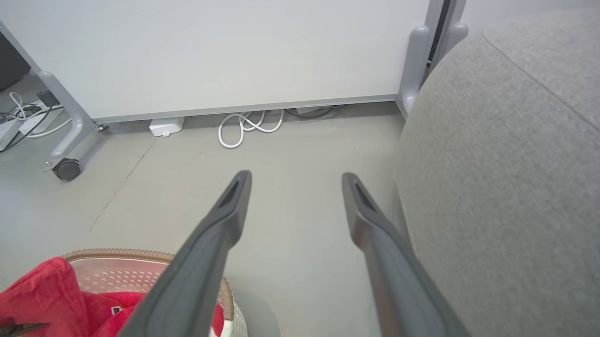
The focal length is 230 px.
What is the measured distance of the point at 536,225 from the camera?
12.3cm

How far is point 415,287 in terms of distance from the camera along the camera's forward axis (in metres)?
0.06

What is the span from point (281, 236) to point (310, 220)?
66 mm

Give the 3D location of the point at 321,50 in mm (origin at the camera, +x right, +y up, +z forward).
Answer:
(54, 267, 525)

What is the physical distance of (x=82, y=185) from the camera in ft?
2.03

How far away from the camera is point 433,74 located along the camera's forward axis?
10.72 inches

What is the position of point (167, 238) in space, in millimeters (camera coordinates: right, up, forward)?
(-278, -151, 481)

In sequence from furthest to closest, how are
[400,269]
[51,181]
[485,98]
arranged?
[51,181] → [485,98] → [400,269]

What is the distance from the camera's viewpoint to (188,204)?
534mm

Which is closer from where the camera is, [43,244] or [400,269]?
[400,269]

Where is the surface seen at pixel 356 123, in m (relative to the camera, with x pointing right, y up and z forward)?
(0.167, 0.125, 0.661)

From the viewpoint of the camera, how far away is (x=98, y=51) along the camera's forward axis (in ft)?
1.78

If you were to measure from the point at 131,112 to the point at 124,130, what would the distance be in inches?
5.78

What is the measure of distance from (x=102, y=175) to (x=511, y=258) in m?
0.85

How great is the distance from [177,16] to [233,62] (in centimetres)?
14.3

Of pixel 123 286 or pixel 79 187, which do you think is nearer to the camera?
pixel 123 286

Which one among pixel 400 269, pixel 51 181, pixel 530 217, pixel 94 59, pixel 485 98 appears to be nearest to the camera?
pixel 400 269

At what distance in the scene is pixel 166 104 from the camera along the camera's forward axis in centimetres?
65.4

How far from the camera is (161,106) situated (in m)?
0.66

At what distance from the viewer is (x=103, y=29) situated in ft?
1.65

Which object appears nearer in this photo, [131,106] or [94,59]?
[94,59]

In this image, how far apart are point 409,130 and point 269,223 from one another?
0.32 metres

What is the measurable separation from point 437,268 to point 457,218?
2.58 inches
